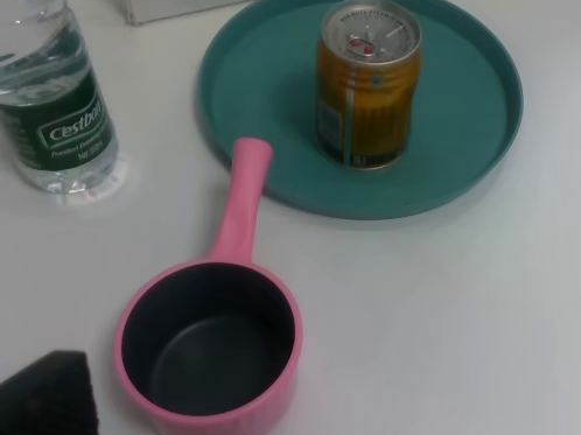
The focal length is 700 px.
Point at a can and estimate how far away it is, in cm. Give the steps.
Location: (368, 84)
Opposite edges: (318, 81), (417, 83)
Size in pixels = √((417 - 318)² + (83 - 81)²) = 99 px
True size ≈ 6.0 cm
Depth = focal length · true size / size in pixels = 700 · 6.0 / 99 = 42.4 cm
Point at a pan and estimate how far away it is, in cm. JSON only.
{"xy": [211, 353], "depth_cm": 38.2}
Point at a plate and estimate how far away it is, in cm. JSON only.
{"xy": [251, 75], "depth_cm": 51.4}
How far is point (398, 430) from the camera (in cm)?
37.0
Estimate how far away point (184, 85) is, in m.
0.506
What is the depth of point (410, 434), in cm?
36.9
